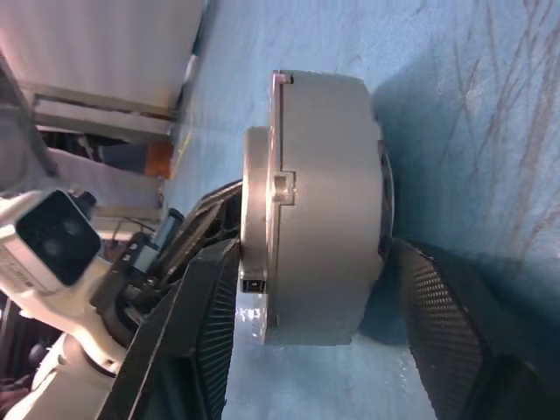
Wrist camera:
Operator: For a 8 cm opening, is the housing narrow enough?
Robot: Yes.
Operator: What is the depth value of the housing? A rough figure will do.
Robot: About 9 cm from the camera.
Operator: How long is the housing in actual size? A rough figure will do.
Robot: Probably 8 cm.
